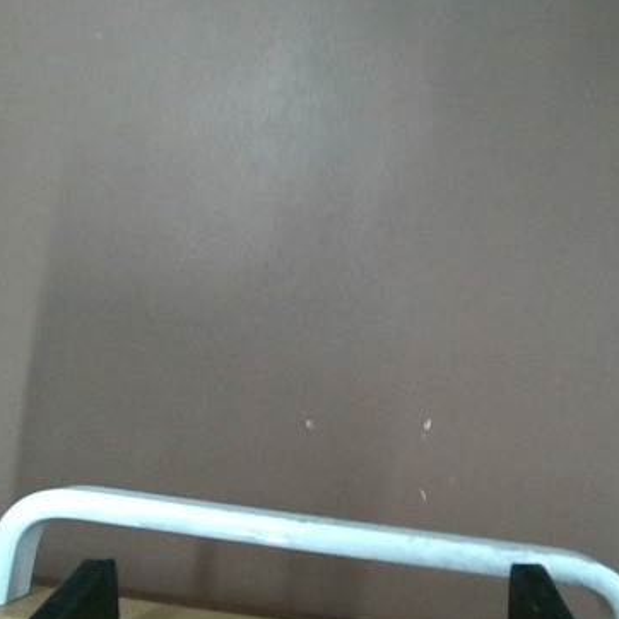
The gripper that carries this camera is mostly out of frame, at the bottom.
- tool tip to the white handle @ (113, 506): 5.5cm.
